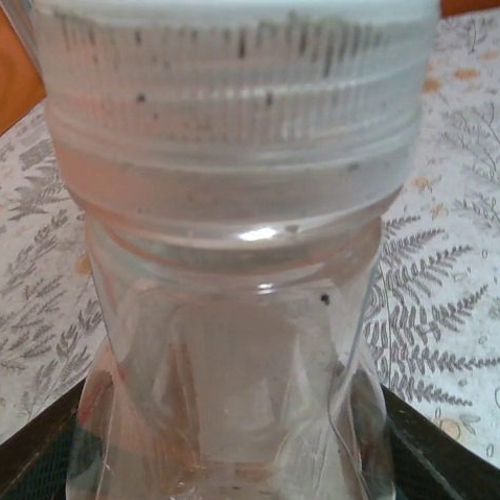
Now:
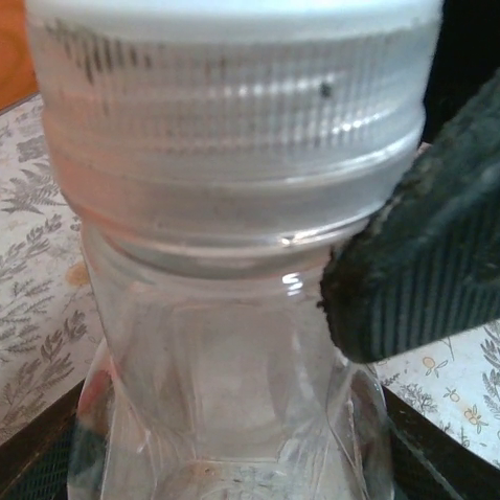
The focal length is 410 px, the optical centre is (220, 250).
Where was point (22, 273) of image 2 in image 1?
[32, 275]
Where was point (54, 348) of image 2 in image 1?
[70, 345]
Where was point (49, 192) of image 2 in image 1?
[53, 191]
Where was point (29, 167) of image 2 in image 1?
[32, 173]
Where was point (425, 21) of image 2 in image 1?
moved
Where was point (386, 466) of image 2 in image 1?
on the gripper
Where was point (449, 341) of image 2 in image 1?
out of view
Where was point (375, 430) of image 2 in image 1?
on the gripper
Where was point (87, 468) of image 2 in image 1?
on the gripper
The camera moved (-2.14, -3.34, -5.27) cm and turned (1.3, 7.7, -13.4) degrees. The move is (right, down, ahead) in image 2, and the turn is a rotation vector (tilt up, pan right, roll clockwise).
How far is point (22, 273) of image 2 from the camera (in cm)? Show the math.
In image 1: (32, 275)
Lens distortion: small
Without the rotation = (32, 275) rotated by (-1.3, -7.7, 13.4) degrees = (-41, 232)
Parallax in x = -41 - 22 = -63 px
Pixels from centre = -41 - 220 = -261 px
Depth = (focal length * move right - pixels from centre * move ahead) / parallax = (410 * (-2.14) - (-261) * (-5.27)) / (-63) = (-877.4 - 1375.47) / (-63) = -2252.87 / (-63) = 35.8 cm
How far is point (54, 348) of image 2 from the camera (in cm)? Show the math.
In image 1: (70, 345)
Lens distortion: small
Without the rotation = (70, 345) rotated by (-1.3, -7.7, 13.4) degrees = (-17, 315)
Parallax in x = -17 - 54 = -71 px
Pixels from centre = -17 - 220 = -237 px
Depth = (focal length * move right - pixels from centre * move ahead) / parallax = (410 * (-2.14) - (-237) * (-5.27)) / (-71) = (-877.4 - 1248.99) / (-71) = -2126.39 / (-71) = 29.9 cm
